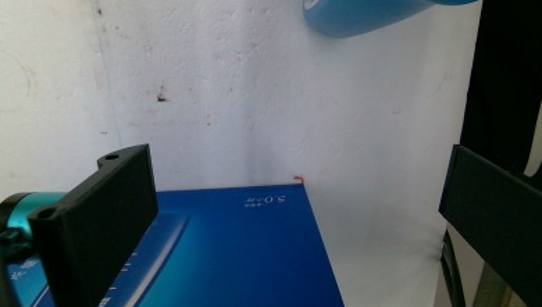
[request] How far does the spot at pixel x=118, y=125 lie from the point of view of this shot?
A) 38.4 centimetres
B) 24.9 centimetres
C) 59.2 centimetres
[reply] B)
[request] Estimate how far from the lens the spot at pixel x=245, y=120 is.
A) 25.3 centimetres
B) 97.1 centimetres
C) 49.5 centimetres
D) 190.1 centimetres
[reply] A)
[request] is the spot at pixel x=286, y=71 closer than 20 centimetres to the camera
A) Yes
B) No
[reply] B)
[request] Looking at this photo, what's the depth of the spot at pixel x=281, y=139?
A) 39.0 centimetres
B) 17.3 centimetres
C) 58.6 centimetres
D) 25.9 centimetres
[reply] D)
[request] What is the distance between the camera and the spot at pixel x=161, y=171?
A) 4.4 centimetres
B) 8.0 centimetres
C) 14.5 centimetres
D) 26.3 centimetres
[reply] D)
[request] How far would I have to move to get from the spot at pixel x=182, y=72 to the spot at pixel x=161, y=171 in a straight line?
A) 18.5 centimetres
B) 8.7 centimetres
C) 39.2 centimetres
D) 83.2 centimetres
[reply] B)
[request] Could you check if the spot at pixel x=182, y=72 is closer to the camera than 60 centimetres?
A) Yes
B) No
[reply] A)
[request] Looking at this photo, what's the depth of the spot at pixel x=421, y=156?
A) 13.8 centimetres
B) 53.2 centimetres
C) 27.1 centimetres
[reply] C)
